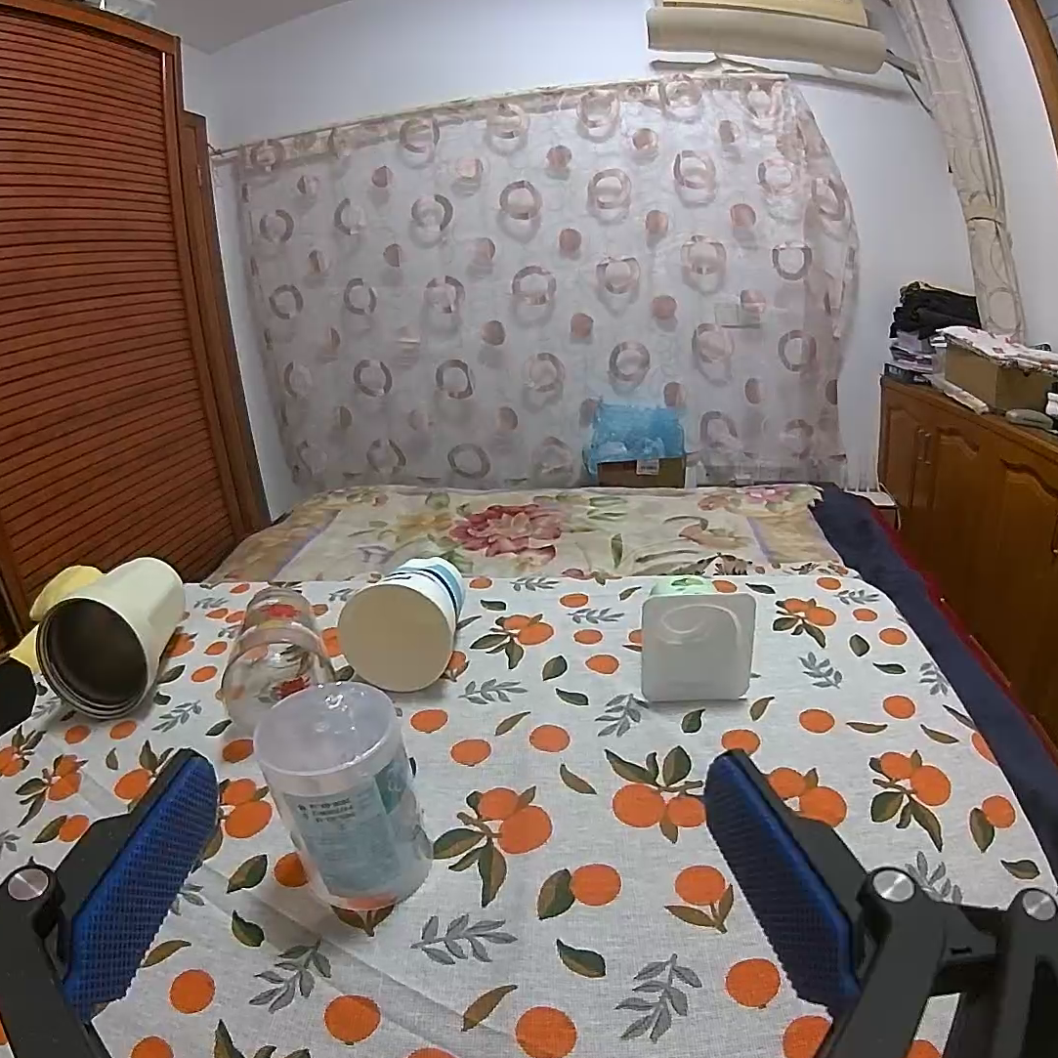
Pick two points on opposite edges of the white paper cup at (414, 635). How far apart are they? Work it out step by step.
Actual size ≈ 6.5 cm
Edge pixels: (381, 581), (439, 675)
Apparent size = √((439 − 381)² + (675 − 581)²) = 110 px
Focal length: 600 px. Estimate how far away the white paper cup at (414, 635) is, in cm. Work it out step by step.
Distance = focal length × actual size / apparent size = 600 × 6.5 / 110 = 35.5 cm
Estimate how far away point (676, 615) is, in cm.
30.8
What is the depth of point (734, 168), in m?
1.55
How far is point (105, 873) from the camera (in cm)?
6.9
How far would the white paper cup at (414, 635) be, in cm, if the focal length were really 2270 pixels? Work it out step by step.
Distance = focal length × actual size / apparent size = 2270 × 6.5 / 110 = 134.1 cm
